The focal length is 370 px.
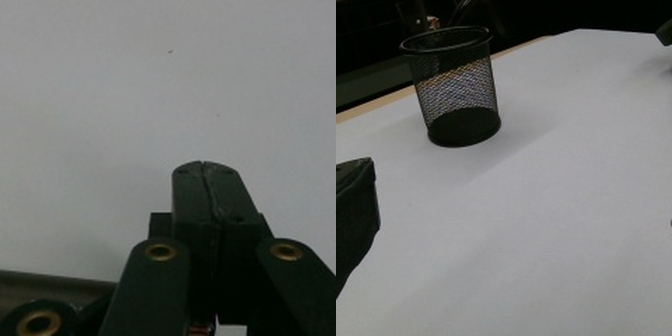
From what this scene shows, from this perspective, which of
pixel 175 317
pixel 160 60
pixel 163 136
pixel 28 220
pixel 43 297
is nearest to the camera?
pixel 175 317

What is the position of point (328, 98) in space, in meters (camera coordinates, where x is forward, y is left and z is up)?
(0.205, -0.089, 0.038)

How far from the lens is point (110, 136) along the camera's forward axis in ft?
0.535

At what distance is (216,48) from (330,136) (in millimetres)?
77

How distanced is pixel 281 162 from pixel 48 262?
0.111m

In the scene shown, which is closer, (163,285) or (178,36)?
(163,285)

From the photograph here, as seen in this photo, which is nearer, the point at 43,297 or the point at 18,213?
the point at 43,297

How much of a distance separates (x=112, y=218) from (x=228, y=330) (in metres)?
0.058

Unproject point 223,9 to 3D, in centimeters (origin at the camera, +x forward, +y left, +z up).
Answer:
(22.8, -3.4, 9.7)

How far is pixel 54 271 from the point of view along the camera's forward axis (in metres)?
0.129

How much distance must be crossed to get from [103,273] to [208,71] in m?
0.118

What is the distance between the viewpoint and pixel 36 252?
0.430 feet

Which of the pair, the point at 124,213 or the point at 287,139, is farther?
the point at 287,139

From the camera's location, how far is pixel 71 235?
13.7 centimetres

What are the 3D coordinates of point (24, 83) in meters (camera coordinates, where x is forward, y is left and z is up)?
(0.169, 0.065, 0.038)

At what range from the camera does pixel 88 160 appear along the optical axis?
0.508ft

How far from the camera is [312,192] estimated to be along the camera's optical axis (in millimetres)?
169

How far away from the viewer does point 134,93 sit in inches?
7.04

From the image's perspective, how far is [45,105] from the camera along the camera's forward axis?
0.542ft

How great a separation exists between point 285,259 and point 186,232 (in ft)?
0.064

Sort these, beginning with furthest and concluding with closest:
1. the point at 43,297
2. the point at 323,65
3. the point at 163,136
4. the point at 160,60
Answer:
the point at 323,65 > the point at 160,60 > the point at 163,136 > the point at 43,297

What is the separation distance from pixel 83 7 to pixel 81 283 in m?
0.164

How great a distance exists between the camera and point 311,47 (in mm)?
226
